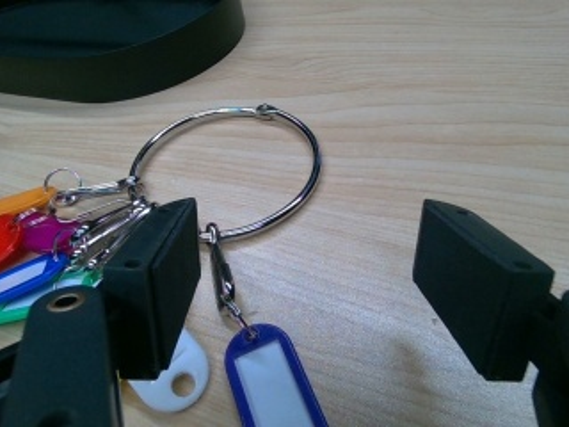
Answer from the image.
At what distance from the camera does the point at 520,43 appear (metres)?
0.214

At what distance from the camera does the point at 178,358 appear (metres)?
0.117

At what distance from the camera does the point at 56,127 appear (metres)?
0.221

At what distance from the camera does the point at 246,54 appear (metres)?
0.246

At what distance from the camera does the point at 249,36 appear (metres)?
0.263

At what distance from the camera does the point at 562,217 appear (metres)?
0.139

